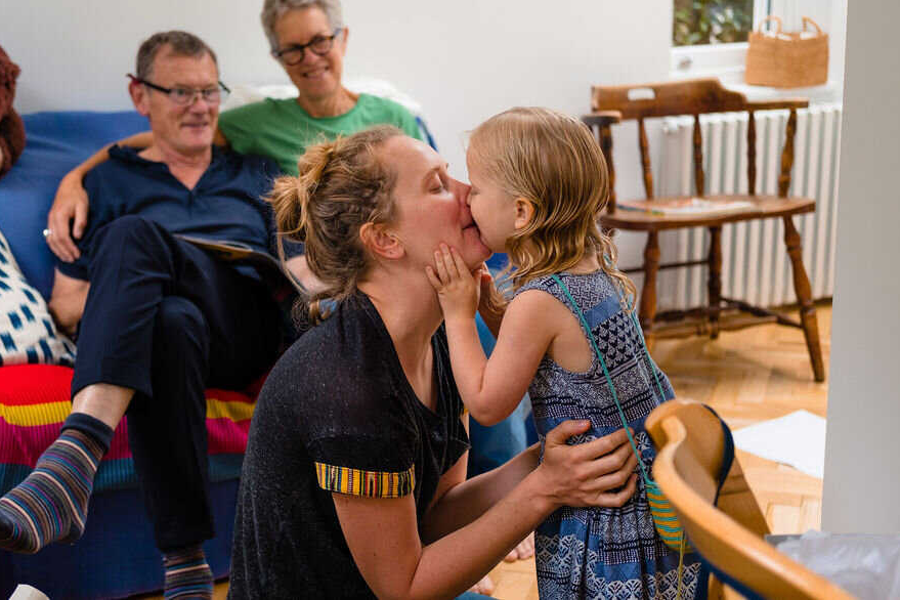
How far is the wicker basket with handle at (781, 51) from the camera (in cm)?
386.1
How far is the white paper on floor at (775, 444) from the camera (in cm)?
286.1
